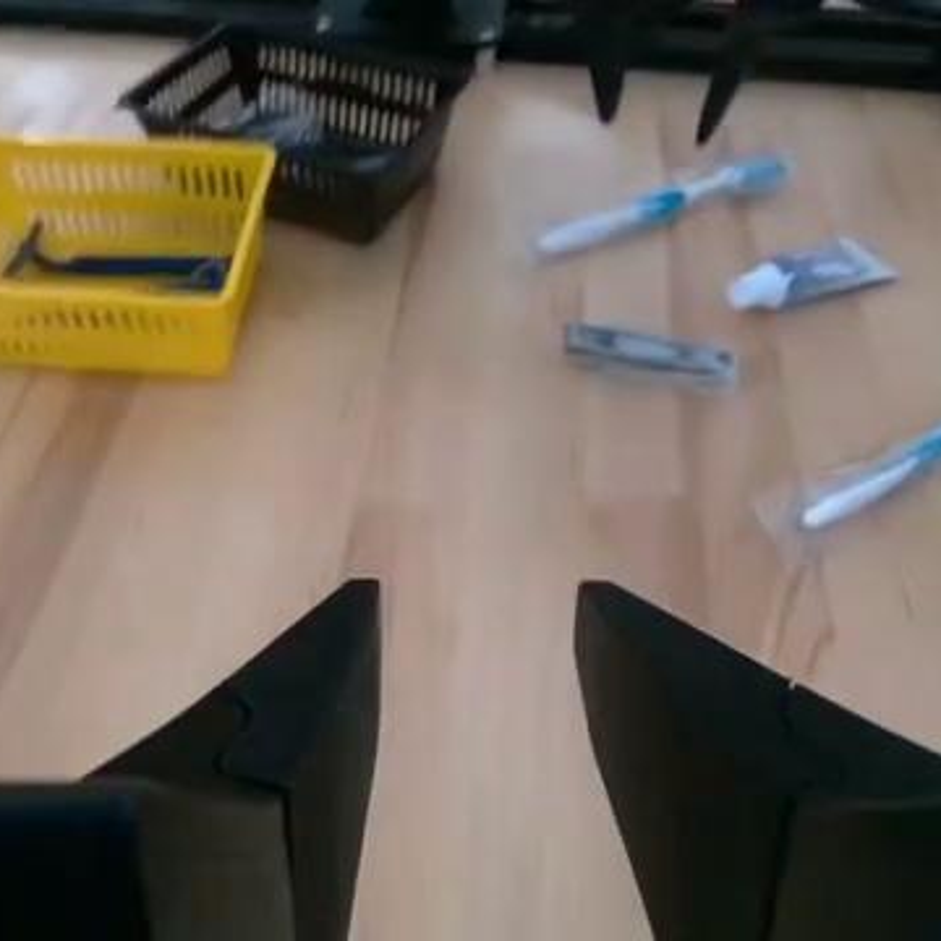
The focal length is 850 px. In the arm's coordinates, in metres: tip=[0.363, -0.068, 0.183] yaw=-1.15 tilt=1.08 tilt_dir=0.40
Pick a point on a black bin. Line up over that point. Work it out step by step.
Black bin: at (380, 95)
Where the gripper would land: below the image
Gap right in the image ≈ -0.021 m
Gap up in the image ≈ 0.427 m
Image right, in the arm's axes = (cos(yaw), sin(yaw)) = (cos(-1.15), sin(-1.15)) = (0.408, -0.913)
Image up, in the arm's axes = (-sin(yaw), cos(yaw)) = (0.913, 0.408)
Move = gap right × image right + gap up × image up = -0.021 × (0.408, -0.913) + 0.427 × (0.913, 0.408) = (0.381, 0.193) m
New position = tip + move = (0.363, -0.068) + (0.381, 0.193) = (0.744, 0.125) m
Distance to move = √(0.381² + 0.193²) = 0.427 m
Lined up before the move (within 0.02 m)? 0.427 ≥ 0.02, so no
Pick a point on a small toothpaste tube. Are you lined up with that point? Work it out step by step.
Small toothpaste tube: at (822, 273)
Where the gripper would land: below the image
Gap right in the image ≈ 0.199 m
Gap up in the image ≈ 0.292 m
Image right, in the arm's axes = (cos(yaw), sin(yaw)) = (cos(-1.15), sin(-1.15)) = (0.408, -0.913)
Image up, in the arm's axes = (-sin(yaw), cos(yaw)) = (0.913, 0.408)
Move = gap right × image right + gap up × image up = 0.199 × (0.408, -0.913) + 0.292 × (0.913, 0.408) = (0.348, -0.063) m
New position = tip + move = (0.363, -0.068) + (0.348, -0.063) = (0.711, -0.131) m
Distance to move = √(0.348² + (-0.063)²) = 0.354 m
Lined up (within 0.02 m)? 0.354 ≥ 0.02, so no
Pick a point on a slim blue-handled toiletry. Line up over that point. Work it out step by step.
Slim blue-handled toiletry: at (751, 179)
Where the gripper would land: below the image
Gap right in the image ≈ 0.187 m
Gap up in the image ≈ 0.379 m
Image right, in the arm's axes = (cos(yaw), sin(yaw)) = (cos(-1.15), sin(-1.15)) = (0.408, -0.913)
Image up, in the arm's axes = (-sin(yaw), cos(yaw)) = (0.913, 0.408)
Move = gap right × image right + gap up × image up = 0.187 × (0.408, -0.913) + 0.379 × (0.913, 0.408) = (0.422, -0.016) m
New position = tip + move = (0.363, -0.068) + (0.422, -0.016) = (0.785, -0.084) m
Distance to move = √(0.422² + (-0.016)²) = 0.422 m
Lined up before the move (within 0.02 m)? 0.422 ≥ 0.02, so no
